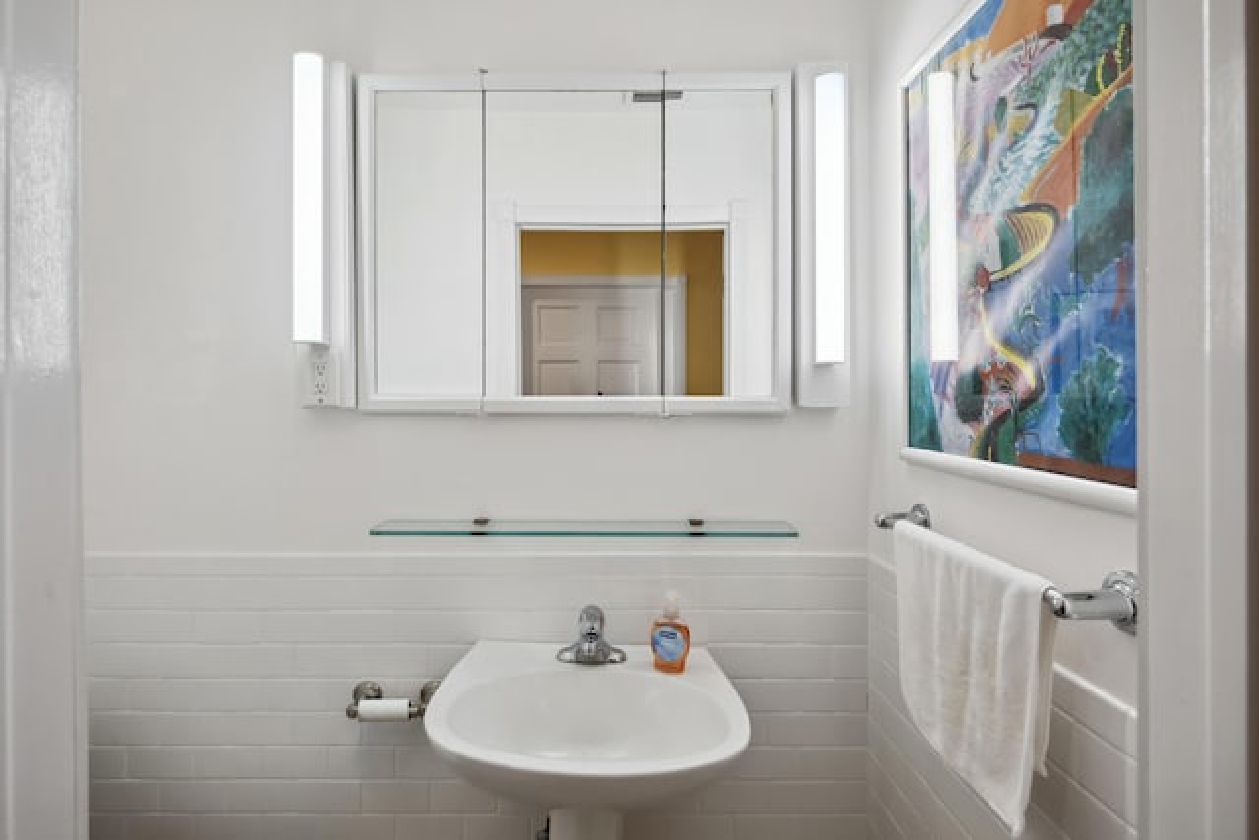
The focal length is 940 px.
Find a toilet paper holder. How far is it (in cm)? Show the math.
Position in the image: (378, 695)
Endpoints: (351, 701), (431, 697)
Span in pixels = √((431 − 351)² + (701 − 697)²) = 80 px
Real span ≈ 14.8 cm
Distance from the camera = focal length × real span / span in pixels = 940 × 14.8 / 80 = 173.9 cm
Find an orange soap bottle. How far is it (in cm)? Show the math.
Position in the image: (669, 638)
Endpoints: (669, 593), (669, 671)
Span in pixels = 671 − 593 = 78 px
Real span ≈ 13.7 cm
Distance from the camera = focal length × real span / span in pixels = 940 × 13.7 / 78 = 165.1 cm
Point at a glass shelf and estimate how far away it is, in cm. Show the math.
Position in the image: (579, 528)
Endpoints: (374, 528), (795, 532)
Span in pixels = √((795 − 374)² + (532 − 528)²) = 421 px
Real span ≈ 75.3 cm
Distance from the camera = focal length × real span / span in pixels = 940 × 75.3 / 421 = 168.1 cm
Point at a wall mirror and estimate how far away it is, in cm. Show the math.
Position in the image: (573, 242)
Endpoints: (360, 242), (789, 242)
Span in pixels = 789 − 360 = 429 px
Real span ≈ 79.9 cm
Distance from the camera = focal length × real span / span in pixels = 940 × 79.9 / 429 = 175.1 cm
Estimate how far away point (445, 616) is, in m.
1.754
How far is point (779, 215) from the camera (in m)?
1.737
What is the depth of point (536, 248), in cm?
175.9
